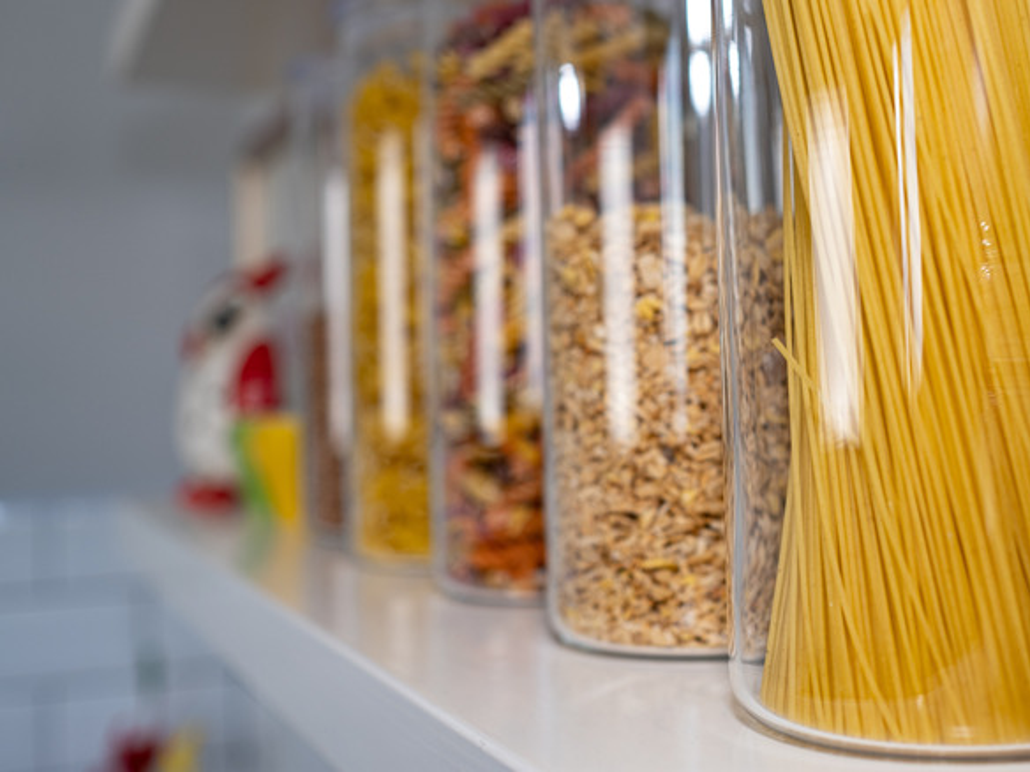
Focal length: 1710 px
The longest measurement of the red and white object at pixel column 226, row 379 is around 164 mm.
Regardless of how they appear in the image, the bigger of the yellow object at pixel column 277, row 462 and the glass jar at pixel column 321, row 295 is the glass jar.
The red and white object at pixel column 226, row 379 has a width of 67 mm.
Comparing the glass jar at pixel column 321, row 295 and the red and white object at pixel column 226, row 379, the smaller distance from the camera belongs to the glass jar.
